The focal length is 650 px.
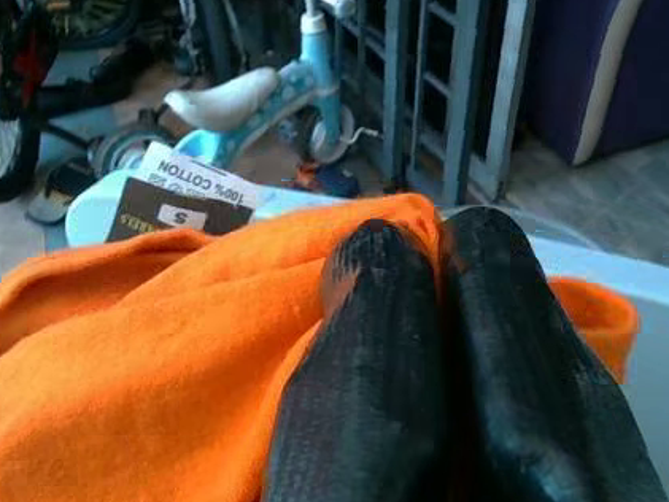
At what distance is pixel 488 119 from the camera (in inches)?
48.53

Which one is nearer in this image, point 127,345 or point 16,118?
point 127,345

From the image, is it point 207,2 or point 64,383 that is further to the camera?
point 207,2

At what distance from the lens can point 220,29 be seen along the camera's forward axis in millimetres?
1323

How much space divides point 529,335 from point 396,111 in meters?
1.213

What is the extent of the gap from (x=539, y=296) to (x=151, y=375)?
0.199 feet

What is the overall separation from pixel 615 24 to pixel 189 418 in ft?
4.113

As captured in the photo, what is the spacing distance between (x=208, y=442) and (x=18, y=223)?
1.366 m

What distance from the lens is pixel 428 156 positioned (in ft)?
4.278

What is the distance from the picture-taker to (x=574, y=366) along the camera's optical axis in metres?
0.062

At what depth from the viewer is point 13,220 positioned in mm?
1329

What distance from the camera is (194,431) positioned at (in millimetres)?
100

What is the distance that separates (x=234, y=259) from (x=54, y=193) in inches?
53.21

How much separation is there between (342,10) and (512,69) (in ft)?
1.059

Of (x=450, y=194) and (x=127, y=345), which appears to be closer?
(x=127, y=345)

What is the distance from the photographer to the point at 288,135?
1414mm

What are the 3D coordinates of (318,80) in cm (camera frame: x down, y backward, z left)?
(-34.2, -127.1, 3.2)

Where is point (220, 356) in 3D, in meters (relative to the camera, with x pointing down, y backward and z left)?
(0.016, -0.099, 0.017)

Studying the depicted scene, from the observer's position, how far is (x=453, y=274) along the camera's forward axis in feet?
0.262

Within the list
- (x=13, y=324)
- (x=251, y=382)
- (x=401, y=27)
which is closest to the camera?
(x=251, y=382)

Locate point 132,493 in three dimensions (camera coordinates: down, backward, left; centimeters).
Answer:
(3.6, -10.2, 3.0)

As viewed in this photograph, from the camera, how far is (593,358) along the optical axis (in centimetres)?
6.5

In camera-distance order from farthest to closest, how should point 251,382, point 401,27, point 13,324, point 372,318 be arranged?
point 401,27, point 13,324, point 251,382, point 372,318
